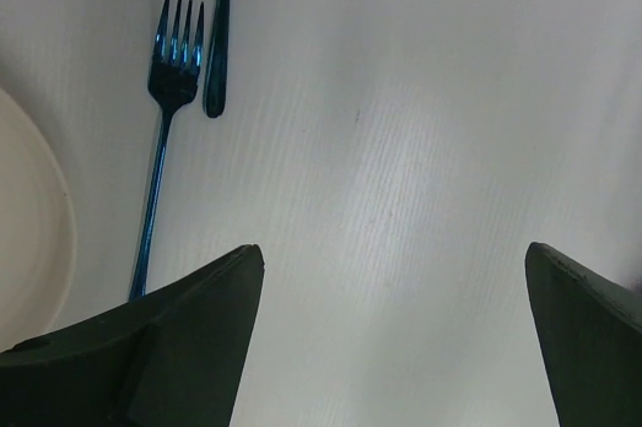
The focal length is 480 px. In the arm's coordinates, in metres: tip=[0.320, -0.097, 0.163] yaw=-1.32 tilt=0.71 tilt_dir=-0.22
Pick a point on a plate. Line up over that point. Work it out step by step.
Plate: pixel (21, 222)
Where the gripper would land: (304, 167)
Offset right in the picture ≈ -0.146 m
Offset up in the picture ≈ -0.018 m
Picture right, in the arm's axes = (cos(yaw), sin(yaw)) = (cos(-1.32), sin(-1.32)) = (0.248, -0.969)
Picture up, in the arm's axes = (-sin(yaw), cos(yaw)) = (0.969, 0.248)
Move = offset right * picture right + offset up * picture up = -0.146 * (0.248, -0.969) + (-0.018) * (0.969, 0.248) = (-0.054, 0.137) m
Target = tip + move = (0.320, -0.097) + (-0.054, 0.137) = (0.266, 0.040) m
Length of the move = sqrt((-0.054)^2 + 0.137^2) = 0.147 m
Lined up to begin with (within 0.02 m)? 0.147 >= 0.02, so no
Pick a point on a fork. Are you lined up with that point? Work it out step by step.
Fork: pixel (163, 144)
Where the gripper would land: (304, 167)
Offset right in the picture ≈ -0.074 m
Offset up in the picture ≈ 0.018 m
Picture right, in the arm's axes = (cos(yaw), sin(yaw)) = (cos(-1.32), sin(-1.32)) = (0.248, -0.969)
Picture up, in the arm's axes = (-sin(yaw), cos(yaw)) = (0.969, 0.248)
Move = offset right * picture right + offset up * picture up = -0.074 * (0.248, -0.969) + 0.018 * (0.969, 0.248) = (-0.001, 0.076) m
Target = tip + move = (0.320, -0.097) + (-0.001, 0.076) = (0.319, -0.021) m
Length of the move = sqrt((-0.001)^2 + 0.076^2) = 0.076 m
Lined up (within 0.02 m)? 0.076 >= 0.02, so no
